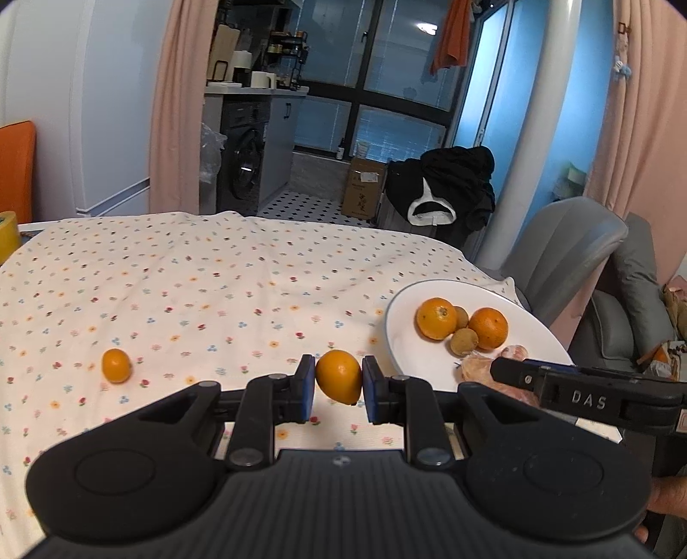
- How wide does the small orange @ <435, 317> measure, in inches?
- roughly 1.5 in
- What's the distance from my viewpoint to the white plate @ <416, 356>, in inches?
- The depth is 10.9 in.
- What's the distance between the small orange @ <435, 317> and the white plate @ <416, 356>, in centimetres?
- Looks like 4.1 cm.
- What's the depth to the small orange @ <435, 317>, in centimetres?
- The small orange @ <435, 317> sits about 28.7 cm away.
